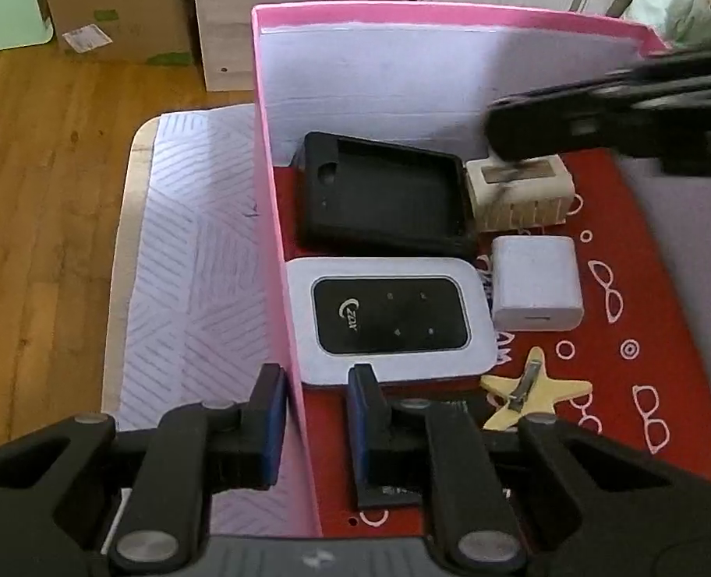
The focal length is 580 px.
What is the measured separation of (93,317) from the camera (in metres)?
0.970

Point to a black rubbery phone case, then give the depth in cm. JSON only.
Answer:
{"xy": [384, 198], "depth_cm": 27.9}

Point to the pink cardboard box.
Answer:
[279,245]

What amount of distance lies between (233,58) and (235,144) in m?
0.995

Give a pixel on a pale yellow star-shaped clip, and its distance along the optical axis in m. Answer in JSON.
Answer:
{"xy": [532, 393], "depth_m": 0.248}

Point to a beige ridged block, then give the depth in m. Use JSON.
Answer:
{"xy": [525, 191], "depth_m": 0.277}

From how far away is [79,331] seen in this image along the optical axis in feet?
3.134

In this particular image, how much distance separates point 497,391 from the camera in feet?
0.807

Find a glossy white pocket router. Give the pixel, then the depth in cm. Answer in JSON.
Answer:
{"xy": [388, 319], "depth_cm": 24.9}

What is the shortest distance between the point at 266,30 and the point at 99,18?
1.166 meters

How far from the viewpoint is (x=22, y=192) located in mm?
1072

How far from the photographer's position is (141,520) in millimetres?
64

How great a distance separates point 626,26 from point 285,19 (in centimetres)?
16.9

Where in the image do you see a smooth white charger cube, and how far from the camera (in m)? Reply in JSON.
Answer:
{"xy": [536, 284], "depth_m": 0.260}

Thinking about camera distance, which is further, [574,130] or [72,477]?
[574,130]

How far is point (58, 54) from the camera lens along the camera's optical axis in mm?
1265

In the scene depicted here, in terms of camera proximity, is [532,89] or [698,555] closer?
[698,555]

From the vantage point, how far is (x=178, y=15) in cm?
114.5

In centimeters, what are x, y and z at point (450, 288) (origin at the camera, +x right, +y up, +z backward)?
(4.3, 0.0, -26.2)

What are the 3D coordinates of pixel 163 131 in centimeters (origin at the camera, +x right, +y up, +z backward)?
(-10.7, 8.8, -30.7)

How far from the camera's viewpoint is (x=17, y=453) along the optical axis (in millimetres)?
75

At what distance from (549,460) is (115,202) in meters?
1.143

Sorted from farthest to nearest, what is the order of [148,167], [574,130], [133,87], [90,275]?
[133,87]
[90,275]
[148,167]
[574,130]
